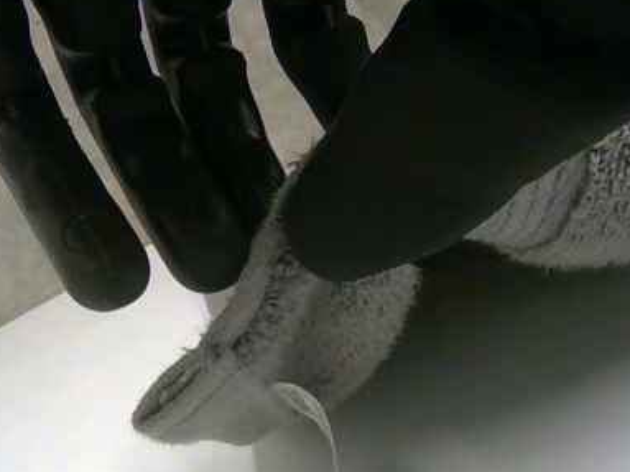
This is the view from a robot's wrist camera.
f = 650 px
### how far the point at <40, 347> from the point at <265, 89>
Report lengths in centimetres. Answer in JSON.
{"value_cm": 32.7}

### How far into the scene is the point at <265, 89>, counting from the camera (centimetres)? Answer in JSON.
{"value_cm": 65.2}

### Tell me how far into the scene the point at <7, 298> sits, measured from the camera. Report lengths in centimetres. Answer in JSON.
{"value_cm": 60.7}

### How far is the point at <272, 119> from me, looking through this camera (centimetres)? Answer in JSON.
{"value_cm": 65.9}

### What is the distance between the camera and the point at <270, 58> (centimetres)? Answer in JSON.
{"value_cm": 64.8}

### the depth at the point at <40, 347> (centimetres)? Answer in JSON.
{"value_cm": 49.5}

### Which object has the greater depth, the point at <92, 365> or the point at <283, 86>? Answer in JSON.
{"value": "point at <283, 86>"}

